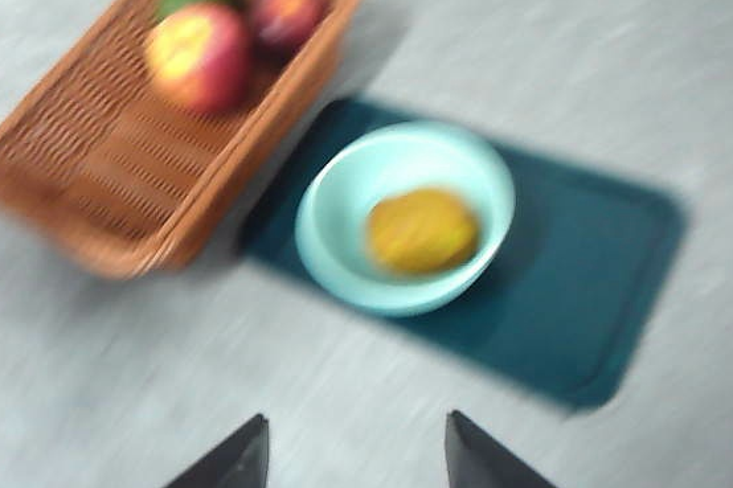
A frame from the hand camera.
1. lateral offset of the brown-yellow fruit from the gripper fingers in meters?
For the fingers to line up with the brown-yellow fruit, the hand should shift 0.039 metres to the right.
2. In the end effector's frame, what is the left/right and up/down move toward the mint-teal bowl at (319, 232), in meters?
In the gripper frame, pointing the fingers straight at the mint-teal bowl at (319, 232) calls for a shift of 0.022 metres to the left and 0.027 metres down.
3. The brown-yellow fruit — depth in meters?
The camera is separated from the brown-yellow fruit by 0.348 metres.
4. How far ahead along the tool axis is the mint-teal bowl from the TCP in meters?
The fingertips would draw even with the mint-teal bowl after a forward move of 0.249 metres.
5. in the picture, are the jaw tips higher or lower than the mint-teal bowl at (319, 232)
The jaw tips are lower in the picture.
